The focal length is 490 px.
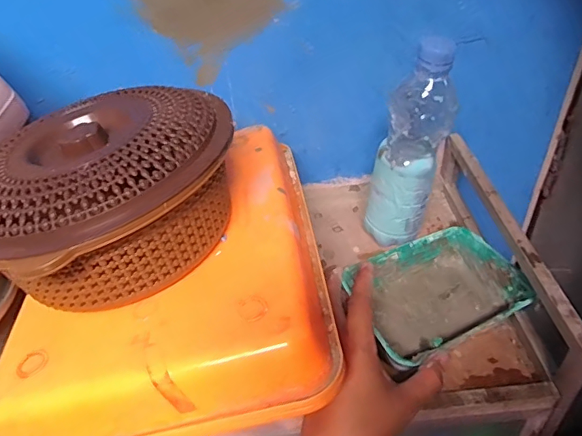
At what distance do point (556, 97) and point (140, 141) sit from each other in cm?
52.4

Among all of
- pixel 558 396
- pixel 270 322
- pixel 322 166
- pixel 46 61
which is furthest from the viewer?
pixel 322 166

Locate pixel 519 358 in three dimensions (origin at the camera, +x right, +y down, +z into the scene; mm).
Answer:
(214, 131, 463)

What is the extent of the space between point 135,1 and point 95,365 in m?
0.351

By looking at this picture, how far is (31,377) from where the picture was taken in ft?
1.115

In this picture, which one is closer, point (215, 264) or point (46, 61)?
point (215, 264)

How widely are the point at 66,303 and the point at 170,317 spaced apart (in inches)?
3.16

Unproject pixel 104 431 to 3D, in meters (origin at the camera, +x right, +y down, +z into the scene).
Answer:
(-0.126, 0.145, 0.325)

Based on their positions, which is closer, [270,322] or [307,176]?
[270,322]

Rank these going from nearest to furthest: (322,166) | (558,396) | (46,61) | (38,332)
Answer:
(38,332) → (558,396) → (46,61) → (322,166)

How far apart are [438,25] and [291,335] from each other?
38.1cm

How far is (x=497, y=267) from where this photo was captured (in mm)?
501

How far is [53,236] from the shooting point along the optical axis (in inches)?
11.88

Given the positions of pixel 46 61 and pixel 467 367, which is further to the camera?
pixel 46 61

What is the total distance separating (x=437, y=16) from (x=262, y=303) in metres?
0.368

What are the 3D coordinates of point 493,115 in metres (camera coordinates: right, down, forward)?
(0.249, -0.127, 0.608)

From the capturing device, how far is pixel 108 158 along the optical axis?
0.333 meters

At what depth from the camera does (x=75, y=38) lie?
1.616 ft

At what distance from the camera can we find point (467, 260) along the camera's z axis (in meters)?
0.531

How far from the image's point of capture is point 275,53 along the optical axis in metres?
0.533

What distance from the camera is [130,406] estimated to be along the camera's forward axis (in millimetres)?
320

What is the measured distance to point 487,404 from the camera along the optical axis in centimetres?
41.7

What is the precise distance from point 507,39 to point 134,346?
1.636 ft
